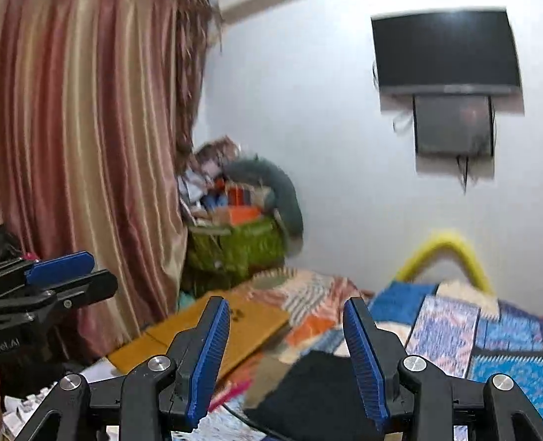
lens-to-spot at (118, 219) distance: 1.62 m
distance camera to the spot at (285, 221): 1.88 m
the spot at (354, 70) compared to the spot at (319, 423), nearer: the spot at (319, 423)
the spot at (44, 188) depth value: 1.27 m
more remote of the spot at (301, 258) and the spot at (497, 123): the spot at (301, 258)
